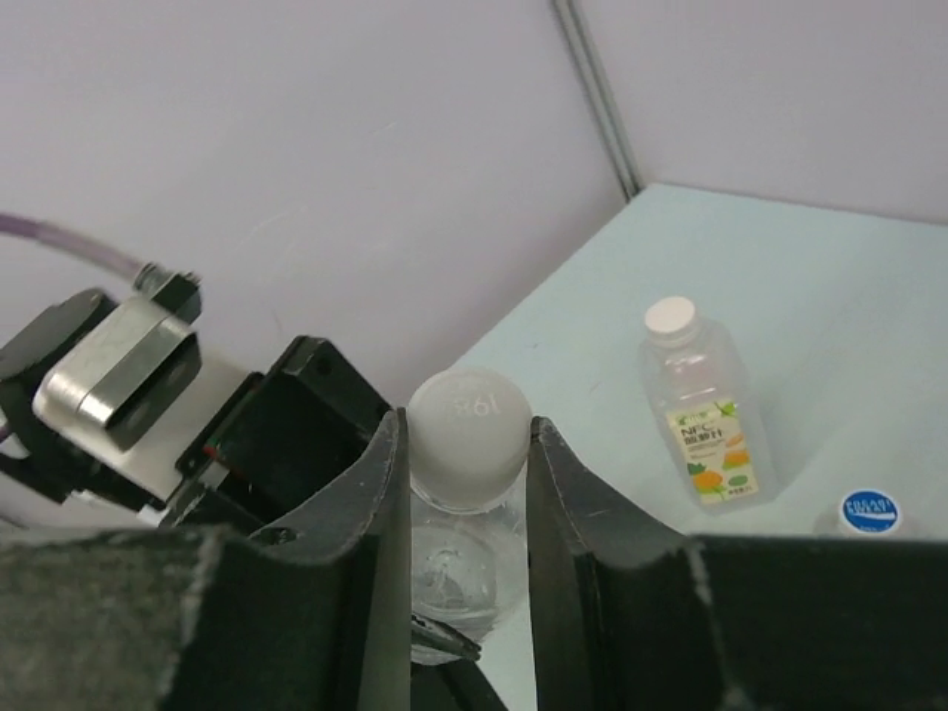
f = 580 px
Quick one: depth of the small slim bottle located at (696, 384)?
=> The small slim bottle located at (696, 384) sits about 44.3 centimeters away.
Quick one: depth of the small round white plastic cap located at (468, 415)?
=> The small round white plastic cap located at (468, 415) sits about 13.9 centimeters away.
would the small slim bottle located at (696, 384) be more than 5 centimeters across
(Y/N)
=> Y
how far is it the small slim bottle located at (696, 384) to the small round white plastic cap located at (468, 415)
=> Straight line: 34.7 centimeters.
